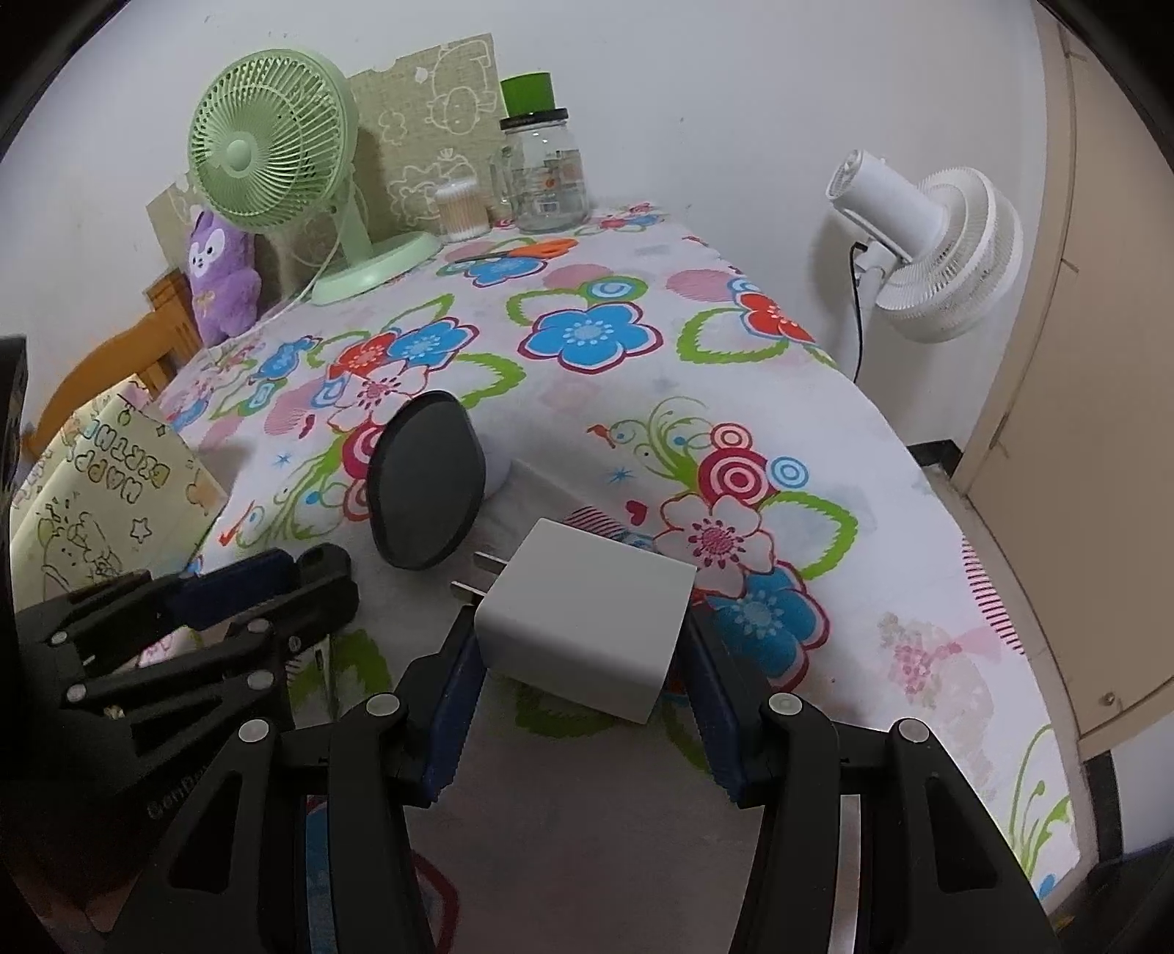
Query: Can you estimate how wide the white charger plug seen at (588, 621) actually is in mm?
Result: 45
Query: So how far away from us is the white charger plug seen at (588, 621) in this picture in mm?
Result: 98
